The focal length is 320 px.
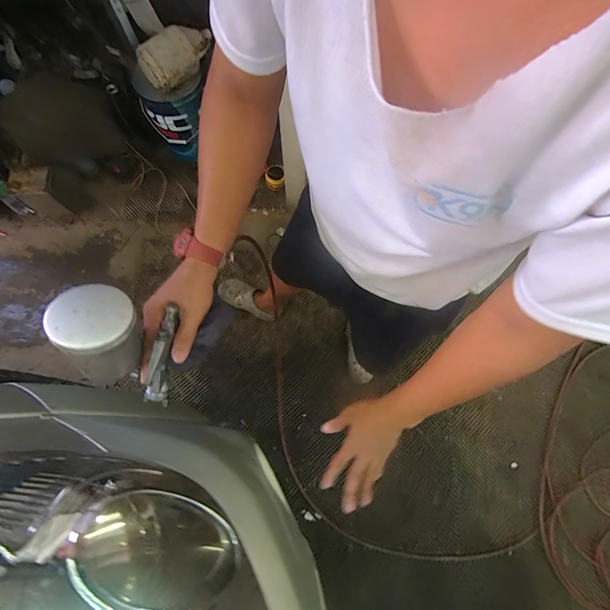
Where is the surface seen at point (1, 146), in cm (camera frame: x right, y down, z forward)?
(-140.6, -73.6, 147.8)

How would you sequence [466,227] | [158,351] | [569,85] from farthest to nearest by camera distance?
1. [158,351]
2. [466,227]
3. [569,85]

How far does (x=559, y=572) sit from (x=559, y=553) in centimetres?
6.2

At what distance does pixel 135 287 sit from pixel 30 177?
62.7 cm

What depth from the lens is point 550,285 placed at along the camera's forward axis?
0.838ft

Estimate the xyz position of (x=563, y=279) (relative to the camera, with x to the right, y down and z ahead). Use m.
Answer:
(0.197, -0.020, 0.243)

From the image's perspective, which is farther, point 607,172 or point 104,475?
point 104,475

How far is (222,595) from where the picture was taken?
46.9 centimetres

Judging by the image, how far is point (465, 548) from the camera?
119.4cm

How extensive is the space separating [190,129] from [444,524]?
1991 millimetres

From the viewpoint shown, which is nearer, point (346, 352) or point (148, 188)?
point (346, 352)

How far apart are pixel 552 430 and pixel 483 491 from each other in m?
0.394

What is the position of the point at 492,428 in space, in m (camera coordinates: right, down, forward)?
(0.799, 0.524, 1.355)

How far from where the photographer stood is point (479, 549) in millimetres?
1194

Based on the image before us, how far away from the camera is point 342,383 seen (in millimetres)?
1368

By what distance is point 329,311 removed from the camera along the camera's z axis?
147.5 cm

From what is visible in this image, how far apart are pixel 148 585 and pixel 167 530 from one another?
64mm

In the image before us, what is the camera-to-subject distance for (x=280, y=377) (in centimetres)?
138.6

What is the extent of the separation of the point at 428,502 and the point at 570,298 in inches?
51.97

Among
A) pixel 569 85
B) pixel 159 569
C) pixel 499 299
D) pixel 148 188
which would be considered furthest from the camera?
pixel 148 188

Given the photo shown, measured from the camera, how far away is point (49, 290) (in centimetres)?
158.5

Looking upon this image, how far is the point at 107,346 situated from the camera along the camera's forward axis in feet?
1.069

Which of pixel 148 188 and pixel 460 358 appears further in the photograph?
pixel 148 188
